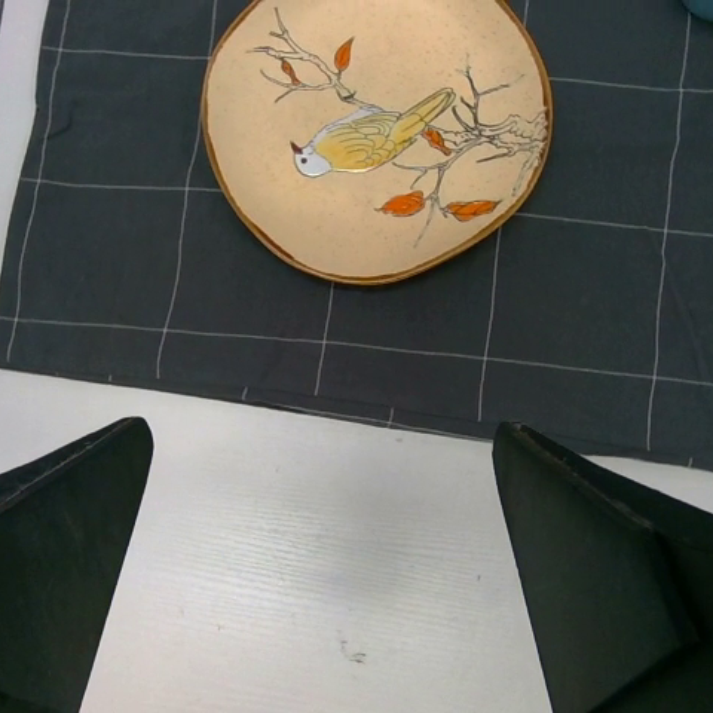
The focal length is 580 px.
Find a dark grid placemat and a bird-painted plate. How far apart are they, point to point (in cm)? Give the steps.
Dark grid placemat: at (618, 320), depth ~ 33.8 cm
Bird-painted plate: at (376, 129), depth ~ 34.7 cm
Offset across the image ~ 18.2 cm
Depth offset = 34.7 - 33.8 = 0.9 cm
Distance = sqrt(offset across the image**2 + depth offset**2) = sqrt(18.2**2 + 0.9**2) = 18.2 cm
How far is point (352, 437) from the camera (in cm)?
34.9
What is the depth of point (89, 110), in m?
0.367
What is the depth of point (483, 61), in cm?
34.2
